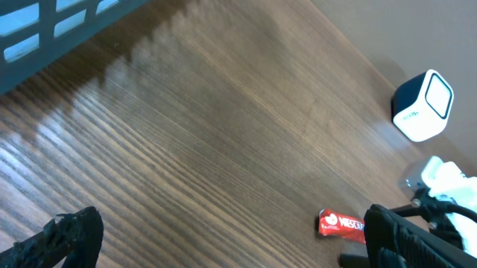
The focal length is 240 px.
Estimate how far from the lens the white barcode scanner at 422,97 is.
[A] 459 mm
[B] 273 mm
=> [A] 459 mm
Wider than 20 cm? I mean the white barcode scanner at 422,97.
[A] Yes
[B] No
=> [B] No
